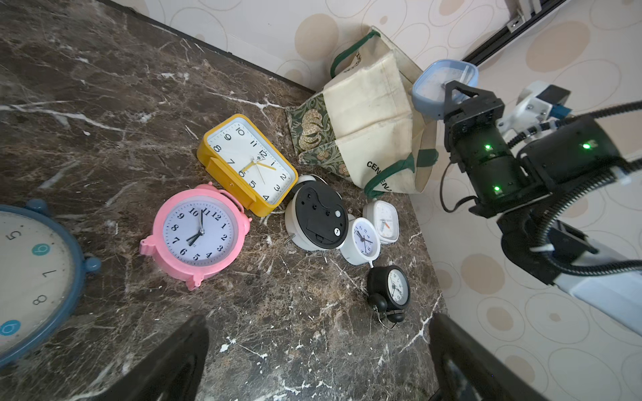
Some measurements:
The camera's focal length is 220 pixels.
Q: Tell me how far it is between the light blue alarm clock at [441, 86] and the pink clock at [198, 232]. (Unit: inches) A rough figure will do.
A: About 17 in.
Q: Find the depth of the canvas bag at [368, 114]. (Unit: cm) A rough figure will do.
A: About 43 cm.
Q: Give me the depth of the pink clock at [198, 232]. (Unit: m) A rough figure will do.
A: About 0.29 m.
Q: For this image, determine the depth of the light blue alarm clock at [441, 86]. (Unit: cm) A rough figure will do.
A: About 38 cm.
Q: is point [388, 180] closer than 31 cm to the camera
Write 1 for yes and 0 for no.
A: 0
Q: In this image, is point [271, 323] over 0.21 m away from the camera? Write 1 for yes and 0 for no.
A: 1
